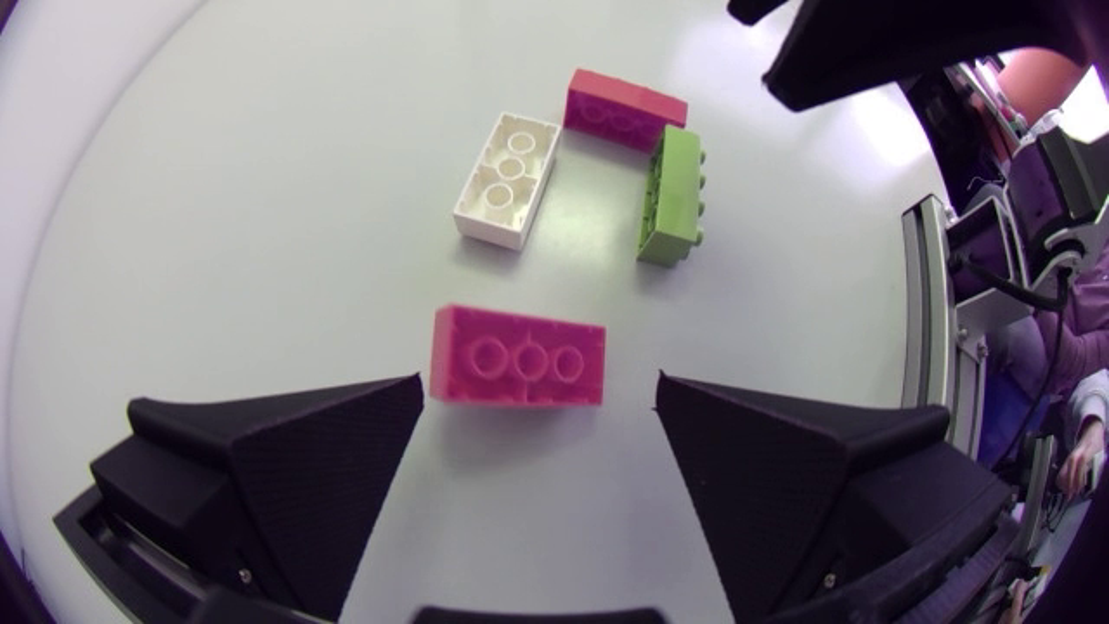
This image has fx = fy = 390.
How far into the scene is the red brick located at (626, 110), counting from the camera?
185 mm
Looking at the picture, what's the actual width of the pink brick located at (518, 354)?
31 mm
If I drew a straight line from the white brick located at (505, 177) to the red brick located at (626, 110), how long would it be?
73 mm
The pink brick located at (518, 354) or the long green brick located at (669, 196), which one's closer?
The pink brick
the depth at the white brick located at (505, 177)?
175 mm
